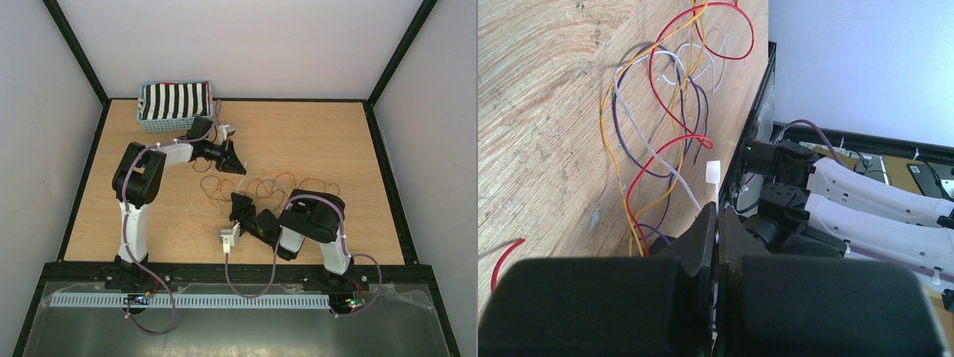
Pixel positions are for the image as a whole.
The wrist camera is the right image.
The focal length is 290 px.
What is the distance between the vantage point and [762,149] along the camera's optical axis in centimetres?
55.2

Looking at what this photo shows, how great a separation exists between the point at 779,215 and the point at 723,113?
0.552ft

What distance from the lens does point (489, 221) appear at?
13.1cm

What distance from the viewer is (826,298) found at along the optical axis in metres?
0.03

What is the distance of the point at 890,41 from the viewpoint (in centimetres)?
61.3

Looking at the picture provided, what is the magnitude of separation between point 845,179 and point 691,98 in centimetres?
27.2

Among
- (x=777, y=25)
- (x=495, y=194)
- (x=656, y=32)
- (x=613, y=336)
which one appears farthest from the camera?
(x=777, y=25)

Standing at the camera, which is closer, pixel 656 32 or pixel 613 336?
pixel 613 336

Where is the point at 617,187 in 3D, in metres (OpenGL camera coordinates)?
(-0.074, -0.006, -0.216)

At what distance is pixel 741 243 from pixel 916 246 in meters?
0.33

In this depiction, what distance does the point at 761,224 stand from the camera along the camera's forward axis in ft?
1.18

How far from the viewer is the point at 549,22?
13.9cm

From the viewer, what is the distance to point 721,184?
0.50 meters

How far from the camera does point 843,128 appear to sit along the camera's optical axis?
0.82m

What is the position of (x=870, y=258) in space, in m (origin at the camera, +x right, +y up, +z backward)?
(0.186, -0.094, -0.347)

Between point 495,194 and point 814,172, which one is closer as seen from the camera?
point 495,194

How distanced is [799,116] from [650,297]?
86.9 centimetres
